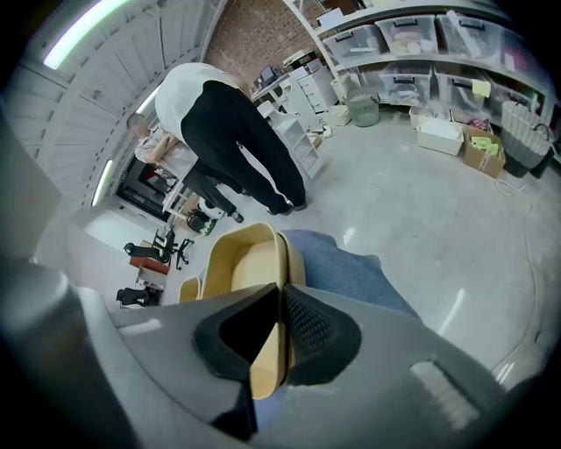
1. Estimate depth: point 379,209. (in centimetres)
about 70.8 cm
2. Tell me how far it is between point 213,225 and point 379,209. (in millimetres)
about 2000 mm
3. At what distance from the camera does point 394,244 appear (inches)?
about 23.0 in
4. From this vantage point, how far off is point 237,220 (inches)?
about 59.3 in
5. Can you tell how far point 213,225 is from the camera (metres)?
about 1.871 m
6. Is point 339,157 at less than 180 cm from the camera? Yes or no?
yes
